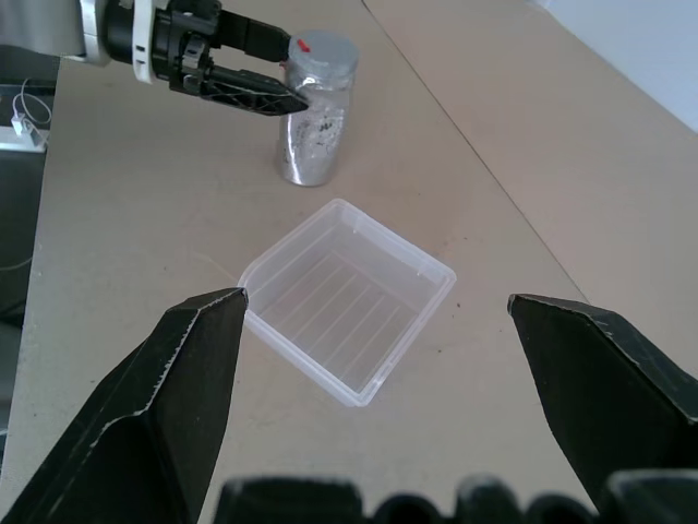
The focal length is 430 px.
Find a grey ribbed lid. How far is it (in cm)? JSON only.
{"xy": [325, 55], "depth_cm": 29.4}
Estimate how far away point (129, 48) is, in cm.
26.8
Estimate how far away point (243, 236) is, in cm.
32.8
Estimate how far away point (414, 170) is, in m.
0.42
